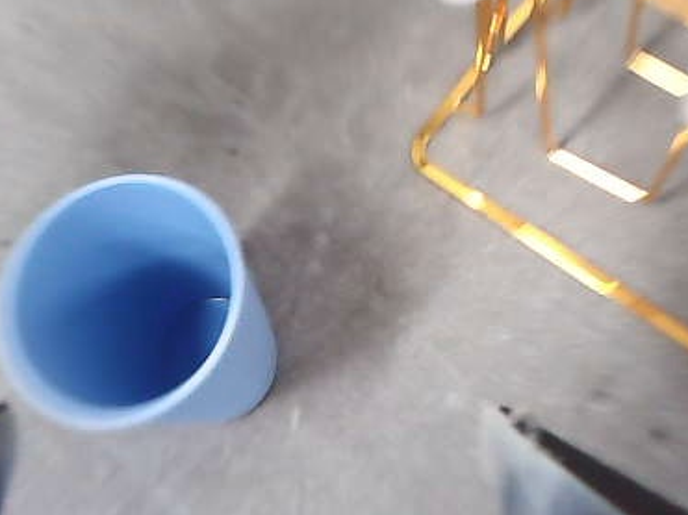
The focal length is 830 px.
> In image terms, is the blue cup at (132, 323) left of the end effector? Answer yes or no.
Yes
> From the fingertips, how far forward (along the gripper axis) is the blue cup at (132, 323)? I need it in centimetres.
Roughly 19.9 cm
